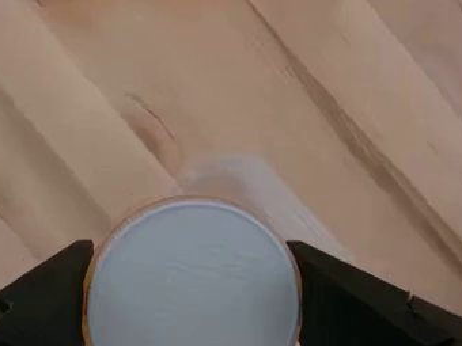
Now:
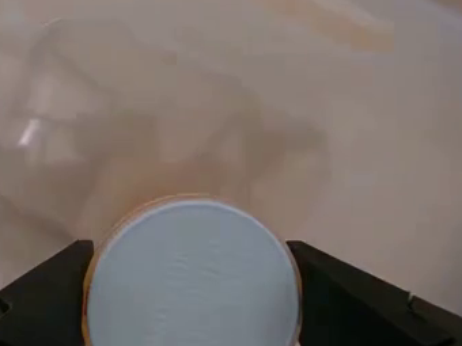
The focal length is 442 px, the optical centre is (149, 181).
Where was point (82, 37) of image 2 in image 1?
[220, 186]
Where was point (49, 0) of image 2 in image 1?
[211, 159]
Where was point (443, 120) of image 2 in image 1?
hidden
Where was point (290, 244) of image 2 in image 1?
on the gripper
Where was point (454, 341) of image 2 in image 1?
on the gripper
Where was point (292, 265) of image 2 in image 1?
on the gripper
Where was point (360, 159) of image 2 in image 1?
hidden
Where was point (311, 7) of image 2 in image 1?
[364, 225]
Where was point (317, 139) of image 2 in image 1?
hidden
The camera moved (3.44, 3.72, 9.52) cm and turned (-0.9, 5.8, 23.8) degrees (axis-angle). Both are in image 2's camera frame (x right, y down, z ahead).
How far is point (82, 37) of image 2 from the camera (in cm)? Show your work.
Match in image 1: (220, 186)
Lens distortion: small
Corrected for the turn = (220, 186) rotated by (0.9, -5.8, -23.8) degrees = (171, 160)
Shift in y = 160 - 37 = 123 px
Pixels from centre = 160 - 181 = -21 px
Depth = (focal length × move down - pixels from centre × move ahead) / shift = (442 × 3.72 - (-21) × 9.52) / 123 = (1644.24 - (-199.92)) / 123 = 1844.16 / 123 = 15.0 cm
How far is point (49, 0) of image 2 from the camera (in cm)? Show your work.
Match in image 1: (211, 159)
Lens distortion: small
Corrected for the turn = (211, 159) rotated by (0.9, -5.8, -23.8) degrees = (152, 139)
Shift in y = 139 - 0 = 139 px
Pixels from centre = 139 - 181 = -42 px
Depth = (focal length × move down - pixels from centre × move ahead) / shift = (442 × 3.72 - (-42) × 9.52) / 139 = (1644.24 - (-399.84)) / 139 = 2044.08 / 139 = 14.7 cm
